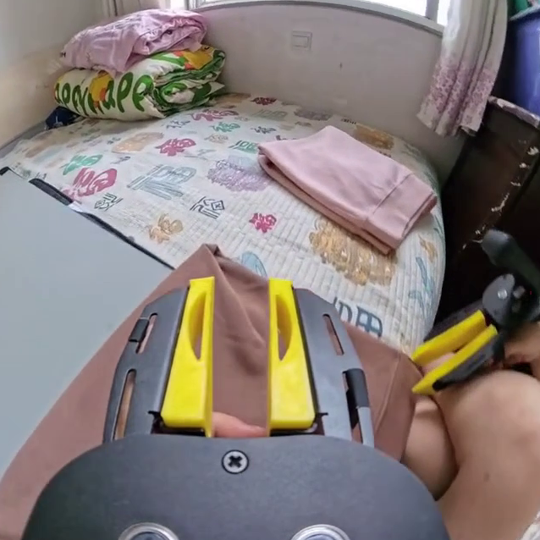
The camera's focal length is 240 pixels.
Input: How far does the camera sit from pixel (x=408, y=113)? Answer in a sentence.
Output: Seen from the camera, pixel (x=408, y=113) lies at a depth of 0.944 m.
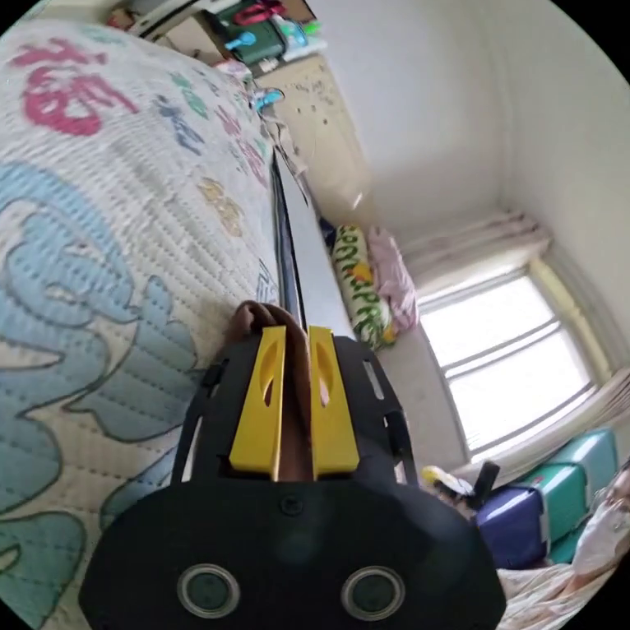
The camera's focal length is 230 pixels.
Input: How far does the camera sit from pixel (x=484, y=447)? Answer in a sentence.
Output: Seen from the camera, pixel (x=484, y=447) lies at a depth of 1.547 m.
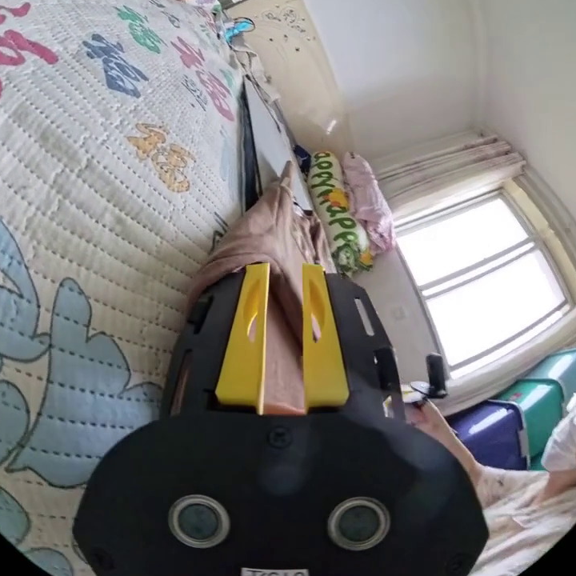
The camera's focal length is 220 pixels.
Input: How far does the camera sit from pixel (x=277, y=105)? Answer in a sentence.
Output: Seen from the camera, pixel (x=277, y=105) lies at a depth of 1.637 m.
